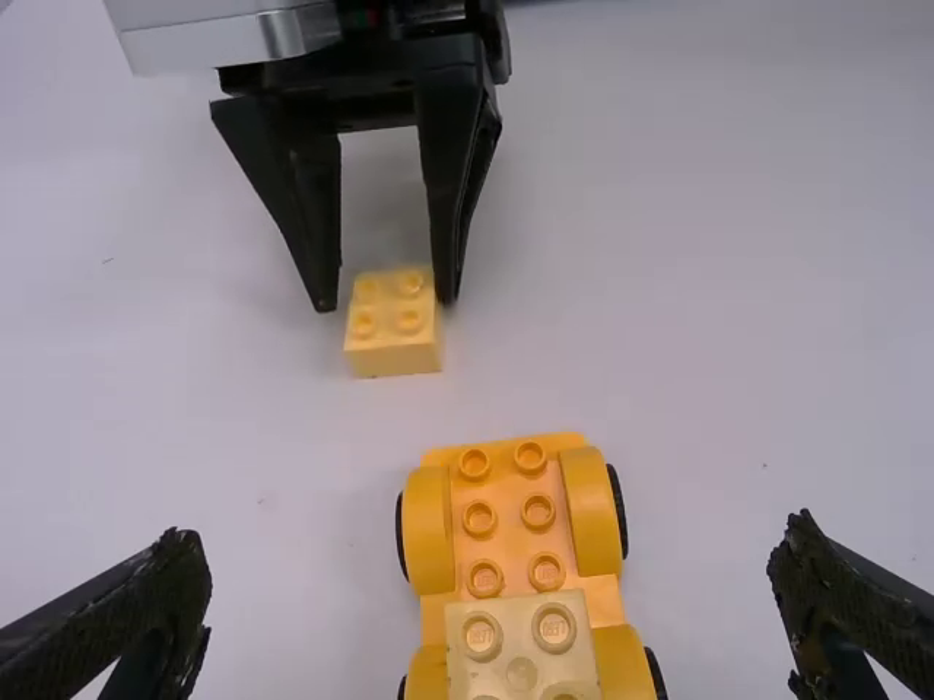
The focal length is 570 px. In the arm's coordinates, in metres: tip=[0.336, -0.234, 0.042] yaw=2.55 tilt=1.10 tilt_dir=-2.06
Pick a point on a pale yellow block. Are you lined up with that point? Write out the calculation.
Pale yellow block: pixel (521, 656)
Where the gripper would land if lowered straight down: (516, 613)
Gap right in the picture ≈ 0.001 m
Gap up in the picture ≈ -0.008 m
Picture right, in the arm's axes = (cos(yaw), sin(yaw)) = (cos(2.55), sin(2.55)) = (-0.830, 0.558)
Picture up, in the arm's axes = (-sin(yaw), cos(yaw)) = (-0.558, -0.830)
Move = gap right · picture right + gap up · picture up = 0.001 · (-0.830, 0.558) + (-0.008) · (-0.558, -0.830) = (0.004, 0.007) m
Target = tip + move = (0.336, -0.234) + (0.004, 0.007) = (0.340, -0.227) m
Length of the move = √(0.004² + 0.007²) = 0.008 m
Lined up (within 0.02 m)? 0.008 < 0.02, so yes
